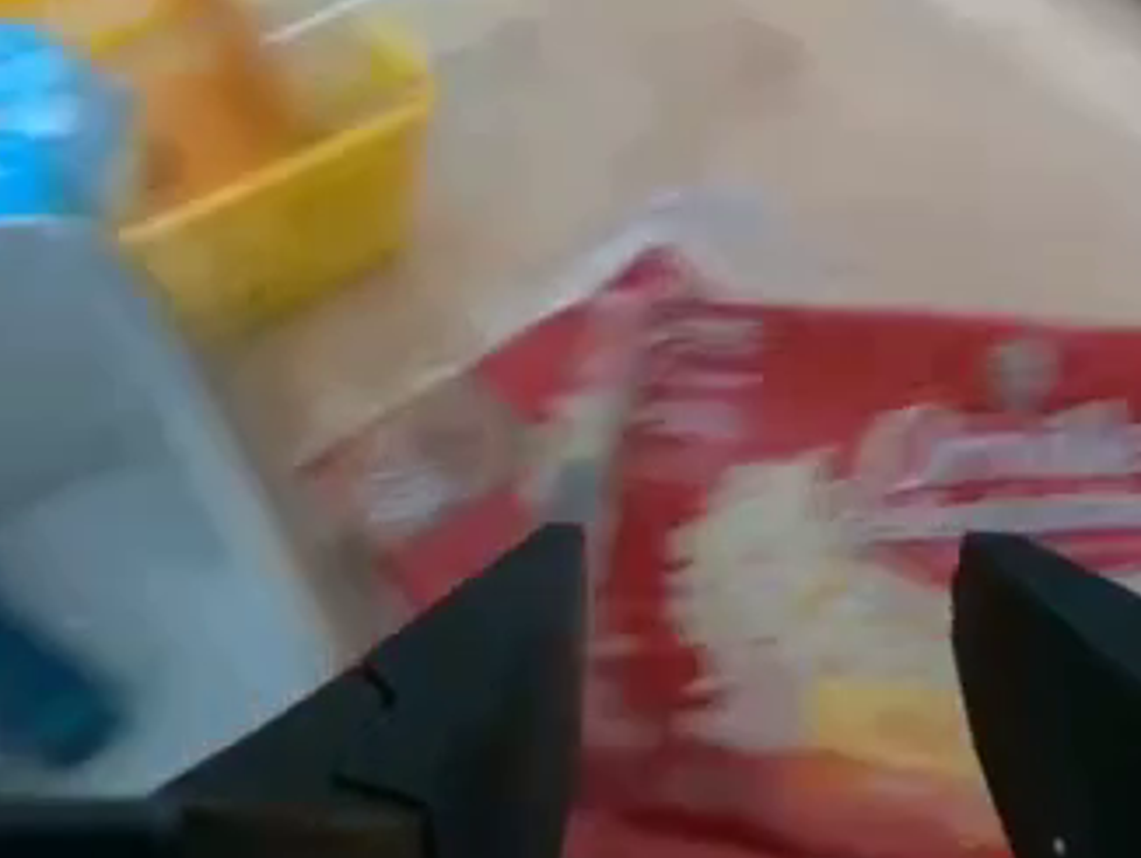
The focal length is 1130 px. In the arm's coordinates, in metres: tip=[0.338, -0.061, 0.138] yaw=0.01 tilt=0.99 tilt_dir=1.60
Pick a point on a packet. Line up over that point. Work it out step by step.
Packet: pixel (932, 404)
Going straight down, the gripper lands at: (739, 830)
Gap right in the picture ≈ 0.040 m
Gap up in the picture ≈ 0.072 m
Picture right, in the arm's axes = (cos(yaw), sin(yaw)) = (cos(0.01), sin(0.01)) = (1.000, 0.010)
Picture up, in the arm's axes = (-sin(yaw), cos(yaw)) = (-0.010, 1.000)
Move = gap right * picture right + gap up * picture up = 0.040 * (1.000, 0.010) + 0.072 * (-0.010, 1.000) = (0.039, 0.072) m
New position = tip + move = (0.338, -0.061) + (0.039, 0.072) = (0.377, 0.011) m
Length of the move = sqrt(0.039^2 + 0.072^2) = 0.082 m
Already lined up (within 0.02 m)? 0.082 >= 0.02, so no
